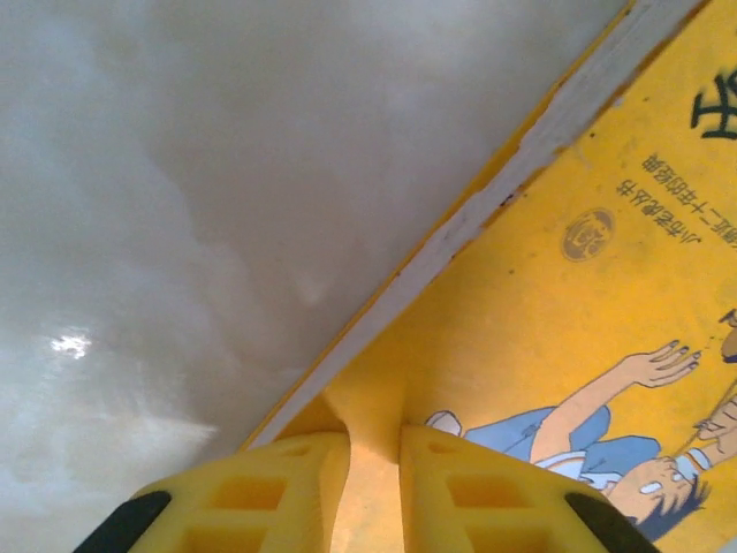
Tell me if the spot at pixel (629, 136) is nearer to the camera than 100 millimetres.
yep
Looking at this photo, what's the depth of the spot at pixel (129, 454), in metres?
0.092 metres
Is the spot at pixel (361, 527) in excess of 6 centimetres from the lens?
yep
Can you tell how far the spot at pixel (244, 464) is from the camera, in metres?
0.072 metres
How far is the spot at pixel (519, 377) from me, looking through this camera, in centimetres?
9.2 centimetres
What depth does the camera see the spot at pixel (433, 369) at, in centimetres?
8.8 centimetres
